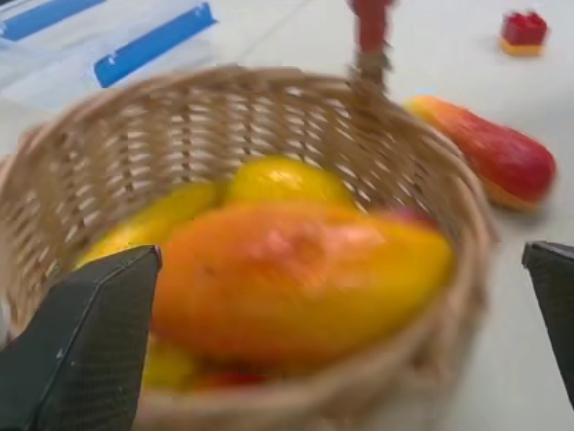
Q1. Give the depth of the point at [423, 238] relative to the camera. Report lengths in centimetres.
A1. Maybe 20 cm.

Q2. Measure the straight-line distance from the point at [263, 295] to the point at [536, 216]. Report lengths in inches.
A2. My estimate is 9 in.

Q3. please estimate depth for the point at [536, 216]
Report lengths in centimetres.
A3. It's roughly 34 cm from the lens.

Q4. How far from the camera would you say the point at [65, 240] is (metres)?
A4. The depth is 0.26 m.

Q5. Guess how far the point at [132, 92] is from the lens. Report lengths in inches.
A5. About 10 in.

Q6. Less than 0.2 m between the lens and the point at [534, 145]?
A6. Nope.

